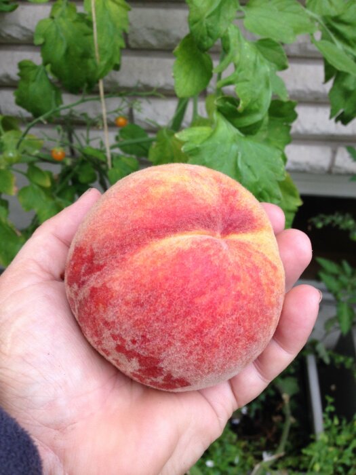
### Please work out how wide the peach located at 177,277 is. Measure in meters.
about 0.092 meters

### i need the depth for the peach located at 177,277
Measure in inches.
about 11.1 inches

